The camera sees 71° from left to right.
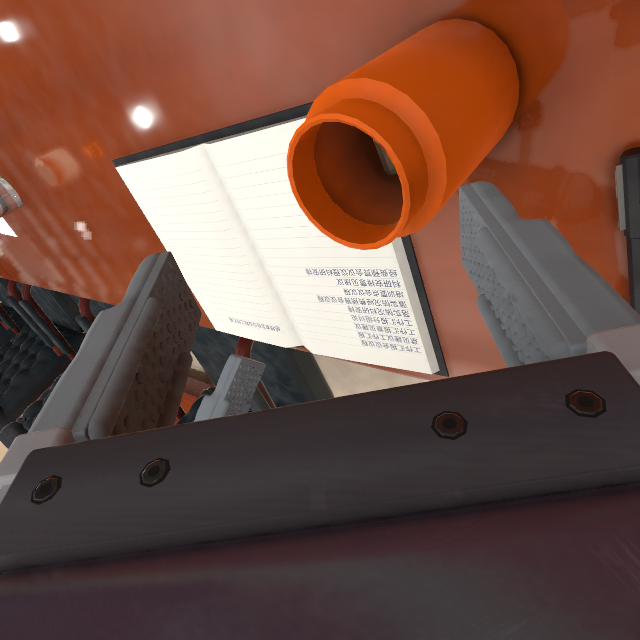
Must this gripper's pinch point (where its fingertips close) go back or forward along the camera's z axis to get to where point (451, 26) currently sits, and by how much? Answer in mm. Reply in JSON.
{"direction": "forward", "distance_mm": 58}

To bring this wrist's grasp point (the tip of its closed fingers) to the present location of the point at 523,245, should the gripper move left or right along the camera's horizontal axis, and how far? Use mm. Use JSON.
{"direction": "right", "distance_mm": 48}

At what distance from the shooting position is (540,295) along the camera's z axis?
3.60 inches

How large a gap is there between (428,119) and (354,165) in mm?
75

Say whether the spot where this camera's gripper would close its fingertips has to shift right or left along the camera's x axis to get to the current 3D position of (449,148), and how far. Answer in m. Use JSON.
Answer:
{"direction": "right", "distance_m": 0.051}

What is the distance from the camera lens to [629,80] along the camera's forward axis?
0.199 metres

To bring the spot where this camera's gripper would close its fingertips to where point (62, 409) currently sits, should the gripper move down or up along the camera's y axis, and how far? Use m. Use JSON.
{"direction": "down", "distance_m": 0.041}

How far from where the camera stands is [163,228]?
51.5 centimetres

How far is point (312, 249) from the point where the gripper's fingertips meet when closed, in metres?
0.233

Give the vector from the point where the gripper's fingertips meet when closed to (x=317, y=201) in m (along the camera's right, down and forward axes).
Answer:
(-0.001, -0.034, 0.058)

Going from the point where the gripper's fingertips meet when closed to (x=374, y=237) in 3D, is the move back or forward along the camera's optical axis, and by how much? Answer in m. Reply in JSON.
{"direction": "forward", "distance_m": 0.047}

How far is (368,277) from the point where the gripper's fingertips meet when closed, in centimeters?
21.9

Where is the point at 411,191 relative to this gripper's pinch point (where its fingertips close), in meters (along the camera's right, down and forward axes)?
(0.035, -0.027, 0.017)

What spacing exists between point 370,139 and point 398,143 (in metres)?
0.092

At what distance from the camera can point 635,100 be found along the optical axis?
20.2 centimetres

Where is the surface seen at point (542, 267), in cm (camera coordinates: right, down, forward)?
(4.9, -1.1, 9.7)

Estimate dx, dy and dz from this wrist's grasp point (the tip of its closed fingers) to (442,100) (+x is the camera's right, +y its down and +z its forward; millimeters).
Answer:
(48, -64, 21)

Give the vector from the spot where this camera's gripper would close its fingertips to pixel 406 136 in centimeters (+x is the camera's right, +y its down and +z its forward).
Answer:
(3.3, -4.7, 1.4)

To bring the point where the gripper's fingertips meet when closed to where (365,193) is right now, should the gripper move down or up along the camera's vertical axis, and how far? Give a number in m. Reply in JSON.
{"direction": "up", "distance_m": 0.045}

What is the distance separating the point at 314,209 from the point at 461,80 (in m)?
0.081
